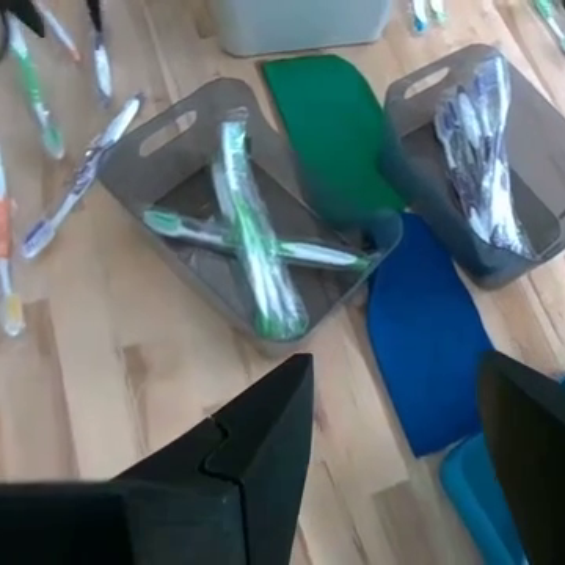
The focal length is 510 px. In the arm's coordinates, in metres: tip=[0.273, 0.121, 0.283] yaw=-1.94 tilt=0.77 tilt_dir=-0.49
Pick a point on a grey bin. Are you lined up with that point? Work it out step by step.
Grey bin: pixel (159, 179)
Spot straight below the gripper: (318, 463)
Error right in the picture ≈ -0.141 m
Error up in the picture ≈ 0.216 m
Picture right, in the arm's axes = (cos(yaw), sin(yaw)) = (cos(-1.94), sin(-1.94)) = (-0.361, -0.933)
Picture up, in the arm's axes = (-sin(yaw), cos(yaw)) = (0.933, -0.361)
Move = error right × picture right + error up × picture up = -0.141 × (-0.361, -0.933) + 0.216 × (0.933, -0.361) = (0.252, 0.054) m
Target = tip + move = (0.273, 0.121) + (0.252, 0.054) = (0.525, 0.175) m
Length of the move = √(0.252² + 0.054²) = 0.258 m
Lined up (within 0.02 m)? 0.258 ≥ 0.02, so no
